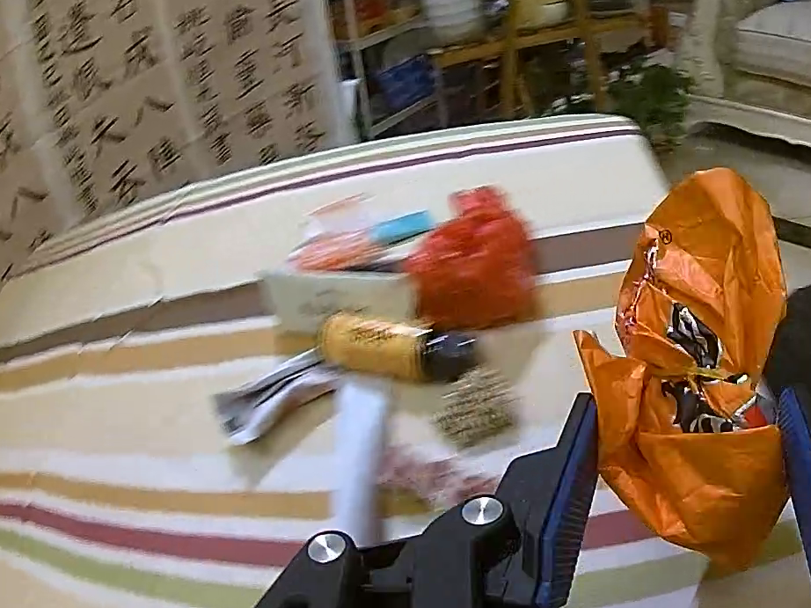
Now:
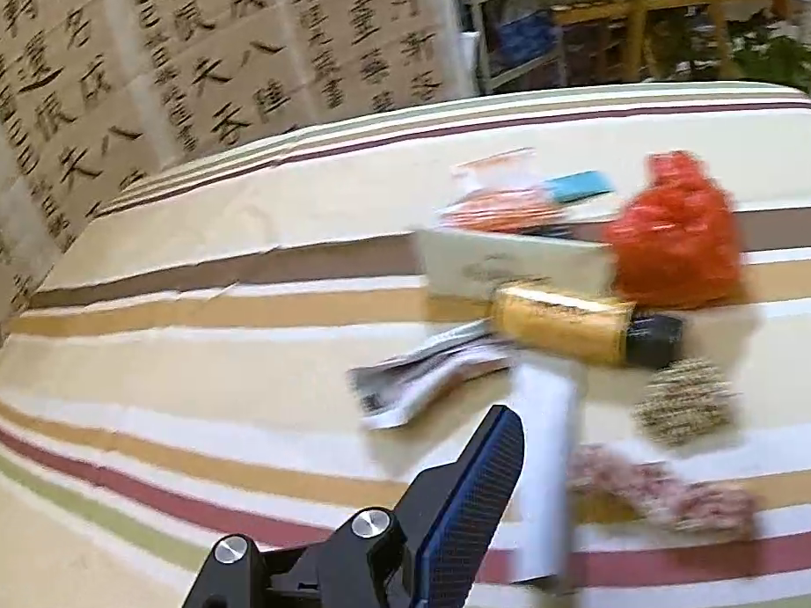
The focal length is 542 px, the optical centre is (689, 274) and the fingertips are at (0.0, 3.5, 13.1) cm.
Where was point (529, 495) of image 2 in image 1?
[341, 495]
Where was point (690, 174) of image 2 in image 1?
[490, 206]
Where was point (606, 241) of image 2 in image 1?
[408, 271]
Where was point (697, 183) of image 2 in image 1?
[494, 214]
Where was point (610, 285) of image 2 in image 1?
[415, 310]
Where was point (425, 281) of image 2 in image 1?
[277, 319]
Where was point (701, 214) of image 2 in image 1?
[488, 241]
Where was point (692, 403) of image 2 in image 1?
[475, 408]
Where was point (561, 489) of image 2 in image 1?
[369, 488]
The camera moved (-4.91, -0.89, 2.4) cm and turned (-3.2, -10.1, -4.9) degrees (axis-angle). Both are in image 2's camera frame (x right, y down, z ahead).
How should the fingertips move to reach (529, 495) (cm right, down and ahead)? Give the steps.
Same point in image 1: (341, 495)
Lens distortion: too large to triangulate
Estimated depth ≈ 14.7 cm
Right of the camera ≈ -4.8 cm
Down from the camera ≈ 6.6 cm
Offset = (right, down, depth) - fingertips = (-4.8, 6.6, 14.7) - (0.0, 3.5, 13.1) = (-4.8, 3.1, 1.6) cm
Between the fingers? no
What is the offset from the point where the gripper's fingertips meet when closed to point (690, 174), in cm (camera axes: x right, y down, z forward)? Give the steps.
Same point in image 1: (490, 206)
Lens distortion: too large to triangulate
Estimated depth ≈ 23.5 cm
Right of the camera = (x - centre x) · depth / focal length = (690 - 689) · 23.5 / 542 = 0.0 cm
Down from the camera = (y - centre y) · depth / focal length = (174 - 274) · 23.5 / 542 = -4.3 cm
Offset = (right, down, depth) - fingertips = (0.0, -4.3, 23.5) - (0.0, 3.5, 13.1) = (0.0, -7.8, 10.4) cm
Between the fingers? no
